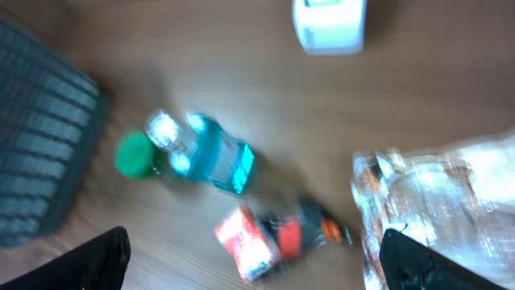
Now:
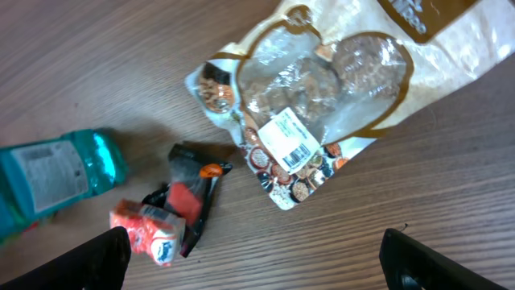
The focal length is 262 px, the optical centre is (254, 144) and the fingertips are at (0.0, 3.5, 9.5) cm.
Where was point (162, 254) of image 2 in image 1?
[253, 271]
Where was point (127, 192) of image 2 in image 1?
[240, 202]
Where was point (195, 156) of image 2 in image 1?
[321, 211]
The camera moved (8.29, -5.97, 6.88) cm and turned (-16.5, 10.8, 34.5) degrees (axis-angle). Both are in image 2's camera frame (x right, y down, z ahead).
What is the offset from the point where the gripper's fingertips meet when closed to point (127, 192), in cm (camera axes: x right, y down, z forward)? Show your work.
Same point in image 1: (240, 202)
Lens distortion: small
Without the rotation = (240, 202) rotated by (16.5, -10.8, -34.5) degrees = (206, 142)
Disparity in x = 206 - 127 = 79 px
Pixels from centre = 206 - 254 = -48 px
Depth = (focal length * move right - pixels from centre * move ahead) / disparity = (262 * 8.29 - (-48) * 6.88) / 79 = (2171.98 - (-330.24)) / 79 = 2502.22 / 79 = 31.7 cm
Right of the camera ≈ -15.5 cm
Down from the camera ≈ 5.8 cm
From the fingertips = (right, down, depth) - fingertips = (-15.5, 5.8, 31.7) - (0.0, 3.5, 9.5) = (-15.5, 2.3, 22.2) cm
If I closed now, would that point be between the fingertips? no
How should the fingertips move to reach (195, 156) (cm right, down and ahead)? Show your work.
Same point in image 1: (321, 211)
Lens distortion: small
Without the rotation = (321, 211) rotated by (16.5, -10.8, -34.5) degrees = (275, 104)
Disparity in x = 275 - 195 = 80 px
Pixels from centre = 275 - 254 = 21 px
Depth = (focal length * move right - pixels from centre * move ahead) / disparity = (262 * 8.29 - 21 * 6.88) / 80 = (2171.98 - 144.48) / 80 = 2027.5 / 80 = 25.3 cm
Right of the camera = (x - centre x) * depth / focal length = (195 - 254) * 25.3 / 262 = -5.7 cm
Down from the camera = (y - centre y) * depth / focal length = (156 - 144) * 25.3 / 262 = 1.2 cm
From the fingertips = (right, down, depth) - fingertips = (-5.7, 1.2, 25.3) - (0.0, 3.5, 9.5) = (-5.7, -2.3, 15.8) cm
If I closed now, would that point be between the fingertips? no
